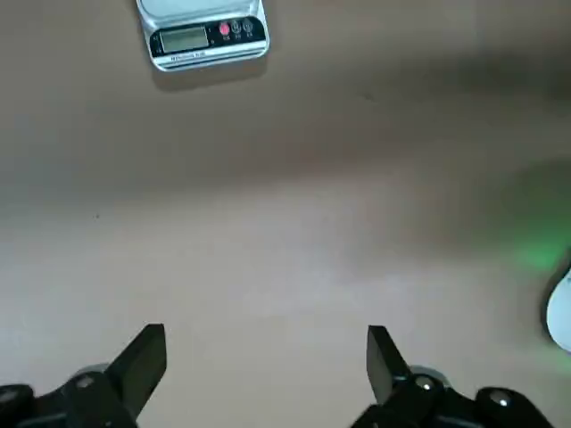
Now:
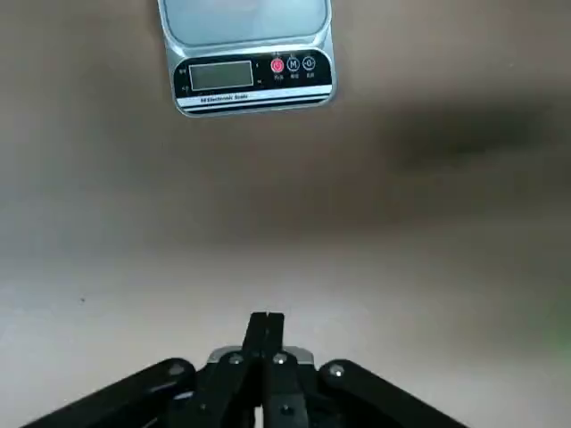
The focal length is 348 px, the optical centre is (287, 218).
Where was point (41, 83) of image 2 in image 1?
[52, 55]
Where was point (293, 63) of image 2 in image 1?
[235, 27]
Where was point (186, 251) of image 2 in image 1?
[171, 174]
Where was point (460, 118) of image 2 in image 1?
[368, 60]
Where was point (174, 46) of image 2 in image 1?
[147, 20]
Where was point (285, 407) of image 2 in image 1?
on the gripper
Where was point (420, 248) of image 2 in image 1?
[347, 161]
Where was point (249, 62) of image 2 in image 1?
[203, 28]
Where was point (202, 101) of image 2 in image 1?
[172, 59]
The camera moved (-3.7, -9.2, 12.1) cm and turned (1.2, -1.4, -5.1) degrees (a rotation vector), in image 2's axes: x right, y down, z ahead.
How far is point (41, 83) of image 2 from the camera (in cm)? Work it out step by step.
Match in image 1: (52, 55)
Lens distortion: small
With the camera's turn undone = (52, 55) rotated by (-1.2, 1.4, 5.1) degrees = (81, 47)
Shift in x = 81 - 41 = 40 px
Pixels from centre = 81 - 287 = -206 px
Depth = (focal length · move right - pixels from centre · move ahead) / shift = (348 · (-3.7) - (-206) · 12.1) / 40 = (-1287.6 - (-2492.6)) / 40 = 1205 / 40 = 30.1 cm
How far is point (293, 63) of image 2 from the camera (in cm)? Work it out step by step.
Match in image 1: (235, 27)
Lens distortion: small
With the camera's turn undone = (235, 27) rotated by (-1.2, 1.4, 5.1) degrees = (261, 33)
Shift in x = 261 - 293 = -32 px
Pixels from centre = 261 - 287 = -26 px
Depth = (focal length · move right - pixels from centre · move ahead) / shift = (348 · (-3.7) - (-26) · 12.1) / (-32) = (-1287.6 - (-314.6)) / (-32) = -973 / (-32) = 30.4 cm
